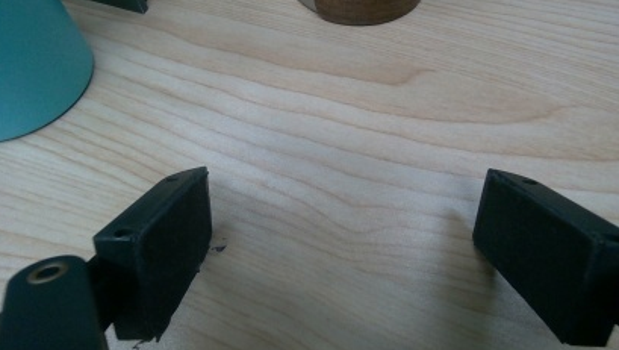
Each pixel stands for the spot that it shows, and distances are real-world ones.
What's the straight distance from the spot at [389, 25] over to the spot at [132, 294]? roughly 5.5 inches
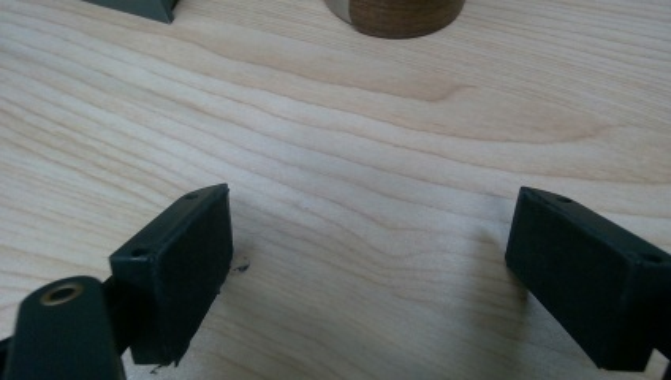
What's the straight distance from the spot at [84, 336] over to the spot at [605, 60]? roughly 7.3 inches
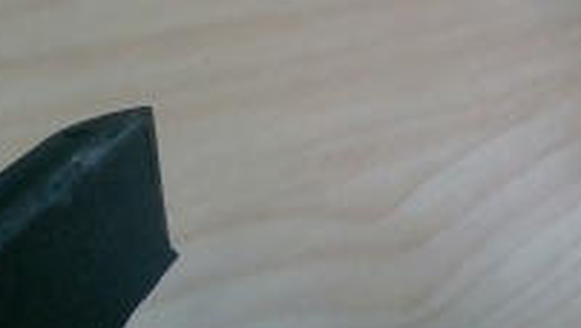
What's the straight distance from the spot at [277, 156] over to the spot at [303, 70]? roughly 1.3 inches
